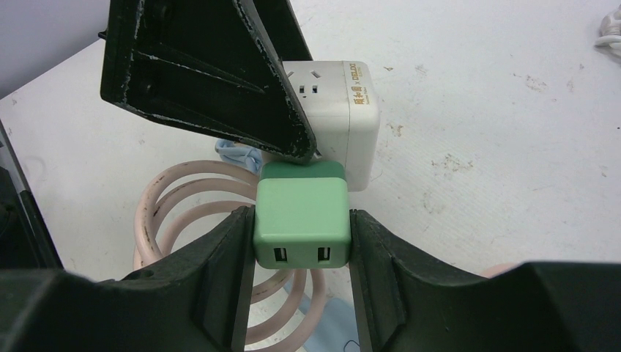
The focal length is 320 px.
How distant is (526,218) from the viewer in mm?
272

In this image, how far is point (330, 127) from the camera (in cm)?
14.4

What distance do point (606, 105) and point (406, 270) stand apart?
0.379 m

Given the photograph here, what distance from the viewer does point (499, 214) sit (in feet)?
0.913

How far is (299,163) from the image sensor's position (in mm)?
145

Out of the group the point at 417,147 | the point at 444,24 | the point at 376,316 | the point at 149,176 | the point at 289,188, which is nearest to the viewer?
the point at 376,316

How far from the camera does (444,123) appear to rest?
1.108 feet

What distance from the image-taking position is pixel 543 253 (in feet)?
0.839

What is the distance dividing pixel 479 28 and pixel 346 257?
40.7 cm

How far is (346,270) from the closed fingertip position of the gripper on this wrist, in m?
0.147

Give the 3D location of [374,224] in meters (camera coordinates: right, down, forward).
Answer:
(0.024, 0.018, 0.117)

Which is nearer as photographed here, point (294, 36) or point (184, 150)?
point (294, 36)

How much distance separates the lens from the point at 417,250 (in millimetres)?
92

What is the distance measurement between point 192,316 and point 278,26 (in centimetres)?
18.0

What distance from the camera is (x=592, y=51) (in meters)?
0.353

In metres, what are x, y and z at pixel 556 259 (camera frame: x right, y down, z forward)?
(0.199, 0.067, 0.252)

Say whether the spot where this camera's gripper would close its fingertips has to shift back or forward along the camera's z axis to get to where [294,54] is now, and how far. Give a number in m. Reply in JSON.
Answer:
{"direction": "forward", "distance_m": 0.055}

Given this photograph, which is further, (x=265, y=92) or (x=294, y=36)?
(x=294, y=36)

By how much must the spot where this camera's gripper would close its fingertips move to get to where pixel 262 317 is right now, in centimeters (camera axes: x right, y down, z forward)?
(-3.6, 10.2, 11.9)

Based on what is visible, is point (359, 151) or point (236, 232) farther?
point (359, 151)

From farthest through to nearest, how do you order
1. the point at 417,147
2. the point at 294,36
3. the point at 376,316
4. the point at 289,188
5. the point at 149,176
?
the point at 149,176 > the point at 417,147 > the point at 294,36 > the point at 289,188 > the point at 376,316

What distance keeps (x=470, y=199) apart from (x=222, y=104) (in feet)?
0.817

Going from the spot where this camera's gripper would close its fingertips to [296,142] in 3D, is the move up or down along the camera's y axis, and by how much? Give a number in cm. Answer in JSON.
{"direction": "up", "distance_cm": 3.3}

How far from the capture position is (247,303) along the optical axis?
0.122 meters

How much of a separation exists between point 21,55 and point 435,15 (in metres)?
0.650

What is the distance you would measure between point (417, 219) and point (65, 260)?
36.0cm

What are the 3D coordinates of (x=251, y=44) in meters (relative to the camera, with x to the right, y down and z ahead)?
(-0.021, -0.049, 0.118)
